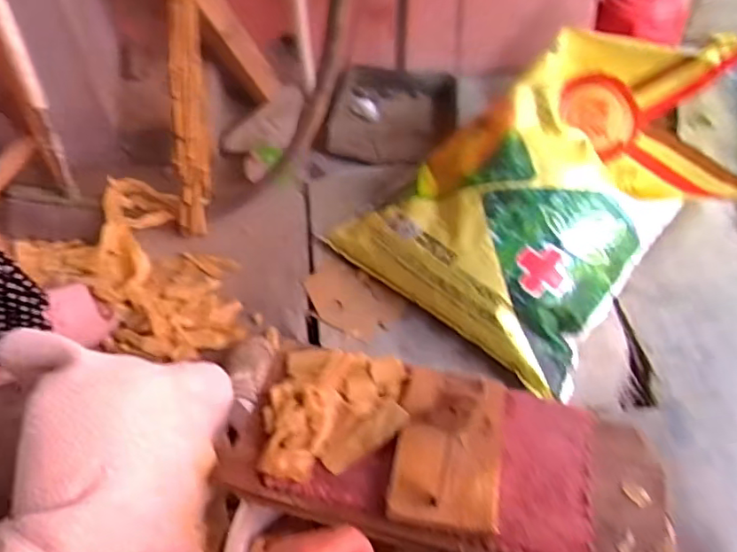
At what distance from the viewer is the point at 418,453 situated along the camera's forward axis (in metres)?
0.507

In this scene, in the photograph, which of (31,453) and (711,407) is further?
(711,407)

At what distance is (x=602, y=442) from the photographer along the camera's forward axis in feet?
1.744

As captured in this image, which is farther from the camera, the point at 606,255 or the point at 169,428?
the point at 606,255

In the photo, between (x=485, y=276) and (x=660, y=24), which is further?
(x=660, y=24)

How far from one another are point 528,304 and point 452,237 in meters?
0.153

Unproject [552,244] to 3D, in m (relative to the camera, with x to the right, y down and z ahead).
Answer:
(0.273, -0.047, 0.839)

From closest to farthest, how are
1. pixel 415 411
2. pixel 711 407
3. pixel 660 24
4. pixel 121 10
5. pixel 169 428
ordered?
pixel 169 428 → pixel 415 411 → pixel 711 407 → pixel 660 24 → pixel 121 10

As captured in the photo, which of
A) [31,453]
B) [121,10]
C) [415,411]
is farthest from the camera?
[121,10]

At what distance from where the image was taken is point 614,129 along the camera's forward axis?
0.940 metres

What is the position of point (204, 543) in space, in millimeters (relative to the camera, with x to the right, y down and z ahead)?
(-147, 240, 514)

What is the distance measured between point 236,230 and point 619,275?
0.682 m

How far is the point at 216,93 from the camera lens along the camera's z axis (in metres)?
1.194

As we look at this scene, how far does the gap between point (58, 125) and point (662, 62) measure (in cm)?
102.1

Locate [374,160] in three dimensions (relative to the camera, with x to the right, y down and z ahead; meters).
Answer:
(0.013, -0.236, 1.161)

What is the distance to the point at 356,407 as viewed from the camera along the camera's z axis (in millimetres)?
543

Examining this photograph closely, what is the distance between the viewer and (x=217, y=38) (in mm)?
1111

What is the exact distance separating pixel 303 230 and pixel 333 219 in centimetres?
6.5

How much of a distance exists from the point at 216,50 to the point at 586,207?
0.771 metres

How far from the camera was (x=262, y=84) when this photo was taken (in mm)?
1211

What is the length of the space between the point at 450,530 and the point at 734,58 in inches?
28.41

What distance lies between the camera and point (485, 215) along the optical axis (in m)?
0.866

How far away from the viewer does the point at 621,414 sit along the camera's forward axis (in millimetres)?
918
